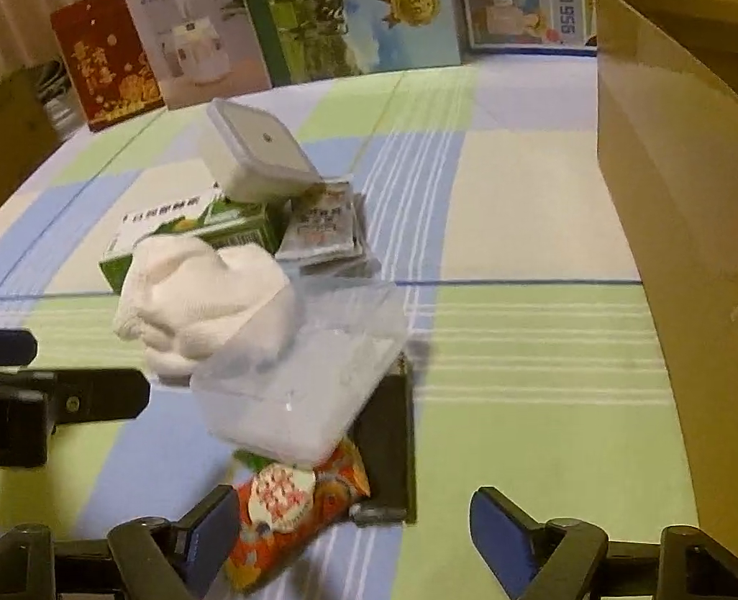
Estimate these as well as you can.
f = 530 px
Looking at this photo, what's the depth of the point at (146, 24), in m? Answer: 0.499m
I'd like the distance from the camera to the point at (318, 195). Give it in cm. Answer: 31.4cm
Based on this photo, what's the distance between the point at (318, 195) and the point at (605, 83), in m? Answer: 0.184m
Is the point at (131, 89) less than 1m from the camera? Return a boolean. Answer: True
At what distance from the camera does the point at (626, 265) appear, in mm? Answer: 263mm
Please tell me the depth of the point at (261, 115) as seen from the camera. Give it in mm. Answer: 312mm
